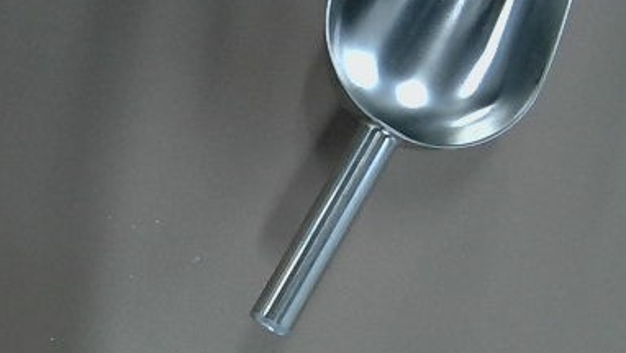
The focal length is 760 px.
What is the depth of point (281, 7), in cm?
34.8
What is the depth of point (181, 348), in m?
0.365
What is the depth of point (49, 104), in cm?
34.9
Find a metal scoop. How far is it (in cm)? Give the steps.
Location: (449, 0)
Endpoints: (334, 69), (508, 127)
Size in the image = sqrt((508 - 334)^2 + (127 - 69)^2) = 183 px
Real size: about 7.6 cm
Depth = focal length * real size / size in the image = 760 * 7.6 / 183 = 31.6 cm
